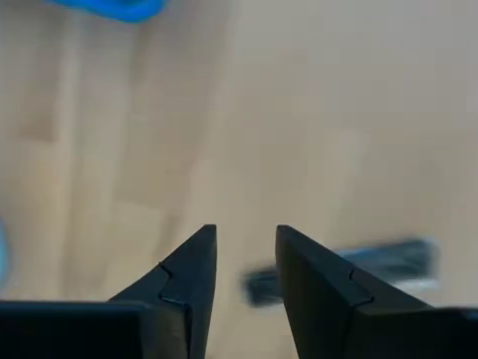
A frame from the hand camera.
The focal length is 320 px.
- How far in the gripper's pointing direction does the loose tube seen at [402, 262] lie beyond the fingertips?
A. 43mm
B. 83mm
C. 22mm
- B
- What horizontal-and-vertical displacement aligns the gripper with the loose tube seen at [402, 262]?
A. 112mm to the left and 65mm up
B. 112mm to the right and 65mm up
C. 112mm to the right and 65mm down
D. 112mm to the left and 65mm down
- C
